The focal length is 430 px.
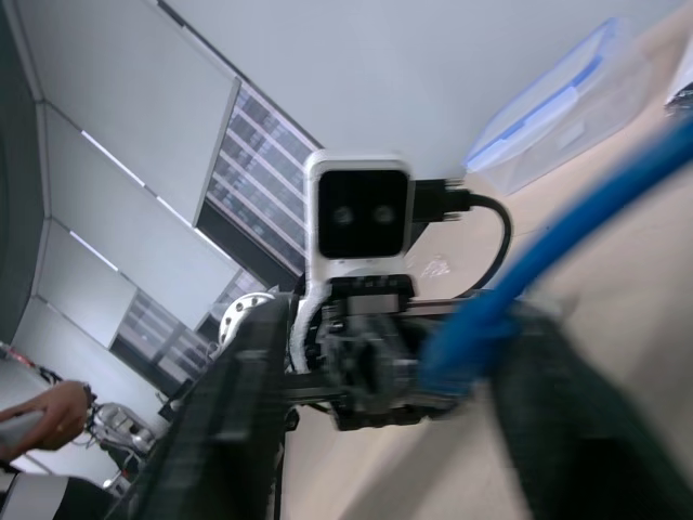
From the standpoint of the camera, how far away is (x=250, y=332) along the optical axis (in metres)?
0.08

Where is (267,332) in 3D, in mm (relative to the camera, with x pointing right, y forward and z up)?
(-14, 83, -14)

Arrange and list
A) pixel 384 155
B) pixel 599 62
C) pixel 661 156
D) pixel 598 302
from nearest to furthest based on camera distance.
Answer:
pixel 661 156, pixel 384 155, pixel 598 302, pixel 599 62

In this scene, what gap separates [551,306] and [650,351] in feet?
0.29

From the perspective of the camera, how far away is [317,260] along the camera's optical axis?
0.654 ft

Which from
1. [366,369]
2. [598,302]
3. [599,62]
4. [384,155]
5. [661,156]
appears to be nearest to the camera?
[661,156]

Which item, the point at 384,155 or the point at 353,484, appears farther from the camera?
the point at 353,484

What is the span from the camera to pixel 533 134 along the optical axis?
460mm

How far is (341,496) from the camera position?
344 mm

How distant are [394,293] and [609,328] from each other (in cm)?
14.3

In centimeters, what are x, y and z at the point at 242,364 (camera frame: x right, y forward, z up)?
(-1.7, 7.5, -1.8)

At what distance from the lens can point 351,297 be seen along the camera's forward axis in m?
0.17

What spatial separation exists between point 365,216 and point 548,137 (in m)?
0.36

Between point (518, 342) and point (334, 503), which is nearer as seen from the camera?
point (518, 342)

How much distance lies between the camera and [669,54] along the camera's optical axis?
426 mm

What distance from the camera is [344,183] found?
18.6cm

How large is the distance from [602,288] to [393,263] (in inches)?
5.98

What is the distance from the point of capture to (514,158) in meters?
0.50

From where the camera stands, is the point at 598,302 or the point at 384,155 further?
the point at 598,302

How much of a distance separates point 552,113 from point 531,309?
415 mm

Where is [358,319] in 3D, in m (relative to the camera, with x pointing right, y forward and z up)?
(0.007, 0.165, -0.022)

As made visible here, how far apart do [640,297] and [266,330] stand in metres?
0.24

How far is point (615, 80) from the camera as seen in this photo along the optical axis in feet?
1.29
